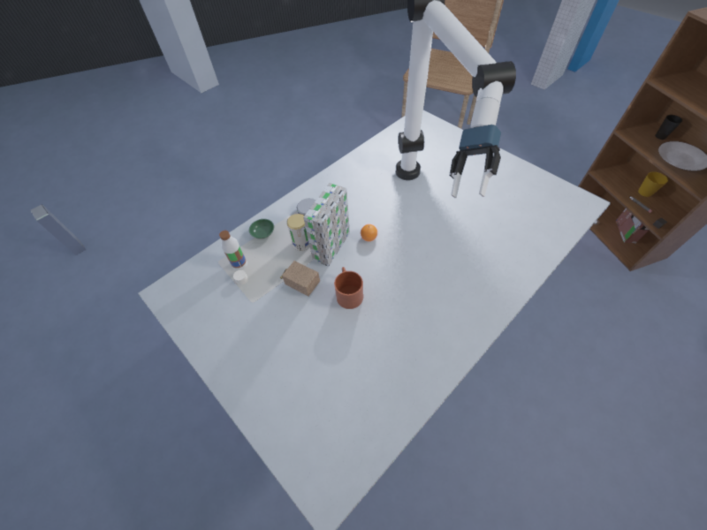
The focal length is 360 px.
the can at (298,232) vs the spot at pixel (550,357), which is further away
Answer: The spot at pixel (550,357).
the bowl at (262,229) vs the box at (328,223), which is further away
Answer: The bowl.
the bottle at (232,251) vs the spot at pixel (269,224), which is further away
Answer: The spot at pixel (269,224).
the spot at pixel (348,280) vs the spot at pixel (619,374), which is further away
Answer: The spot at pixel (619,374).
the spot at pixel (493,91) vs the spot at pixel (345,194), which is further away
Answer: The spot at pixel (345,194).
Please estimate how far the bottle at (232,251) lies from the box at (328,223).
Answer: 32cm.
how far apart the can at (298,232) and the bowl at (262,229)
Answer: 21cm.
